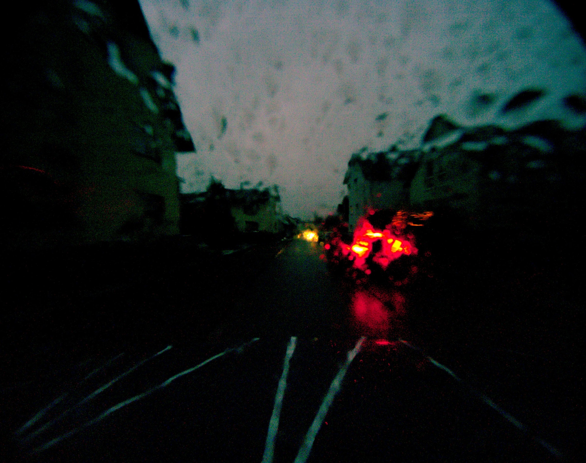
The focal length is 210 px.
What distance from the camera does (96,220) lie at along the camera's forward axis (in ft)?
21.1

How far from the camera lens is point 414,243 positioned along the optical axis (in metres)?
12.5

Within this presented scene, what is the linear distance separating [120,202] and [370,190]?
1894cm

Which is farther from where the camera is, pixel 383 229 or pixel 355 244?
pixel 383 229

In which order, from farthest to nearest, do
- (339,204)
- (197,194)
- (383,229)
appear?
(339,204) → (197,194) → (383,229)

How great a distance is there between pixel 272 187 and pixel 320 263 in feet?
92.5

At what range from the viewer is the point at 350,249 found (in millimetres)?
7118

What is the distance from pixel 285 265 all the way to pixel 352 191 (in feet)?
70.6

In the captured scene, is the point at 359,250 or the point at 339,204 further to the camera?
the point at 339,204

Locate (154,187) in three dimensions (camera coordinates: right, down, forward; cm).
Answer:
(-651, -214, 962)

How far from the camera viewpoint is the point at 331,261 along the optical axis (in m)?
10.0

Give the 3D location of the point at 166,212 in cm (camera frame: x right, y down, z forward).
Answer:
(-653, -108, 1050)

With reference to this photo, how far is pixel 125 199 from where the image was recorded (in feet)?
25.2

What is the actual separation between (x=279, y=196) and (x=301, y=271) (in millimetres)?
31448

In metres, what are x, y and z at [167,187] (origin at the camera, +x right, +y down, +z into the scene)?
(-6.61, -2.41, 10.73)

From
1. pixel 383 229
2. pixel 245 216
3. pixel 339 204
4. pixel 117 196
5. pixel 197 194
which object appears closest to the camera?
pixel 117 196

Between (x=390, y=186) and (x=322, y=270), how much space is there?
1529cm

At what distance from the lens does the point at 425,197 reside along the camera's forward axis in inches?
649

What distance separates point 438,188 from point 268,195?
72.1 ft

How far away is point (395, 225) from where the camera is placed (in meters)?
13.9

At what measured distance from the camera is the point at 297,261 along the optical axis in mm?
11404

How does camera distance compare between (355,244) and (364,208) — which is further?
(364,208)

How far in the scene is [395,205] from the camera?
20.0 m
